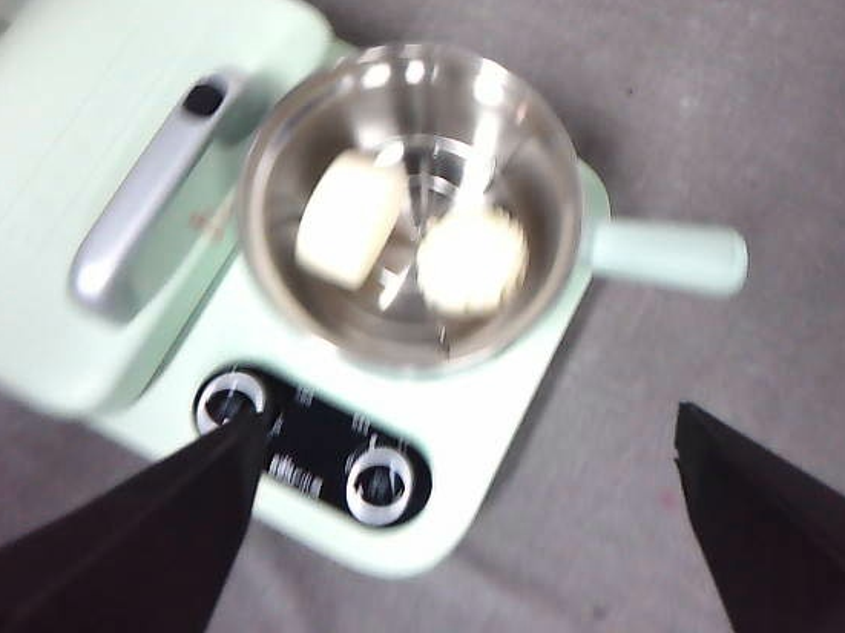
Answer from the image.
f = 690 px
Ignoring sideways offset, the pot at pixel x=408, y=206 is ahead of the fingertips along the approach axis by 22.2 cm.
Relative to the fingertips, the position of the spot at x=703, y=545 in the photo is lower.
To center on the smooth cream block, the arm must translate left.
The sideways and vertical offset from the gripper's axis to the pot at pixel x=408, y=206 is 3.1 cm left and 2.4 cm down.
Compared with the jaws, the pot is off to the left.
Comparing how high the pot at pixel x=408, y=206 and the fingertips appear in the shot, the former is higher.
